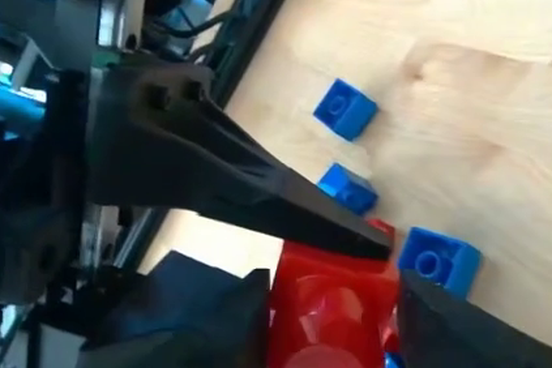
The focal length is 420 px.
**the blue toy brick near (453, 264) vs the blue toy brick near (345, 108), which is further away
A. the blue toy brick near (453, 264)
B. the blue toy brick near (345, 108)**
B. the blue toy brick near (345, 108)

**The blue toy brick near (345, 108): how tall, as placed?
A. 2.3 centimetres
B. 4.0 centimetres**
A. 2.3 centimetres

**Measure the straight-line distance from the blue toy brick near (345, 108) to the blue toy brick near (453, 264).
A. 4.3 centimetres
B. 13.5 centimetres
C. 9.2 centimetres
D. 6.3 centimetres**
B. 13.5 centimetres

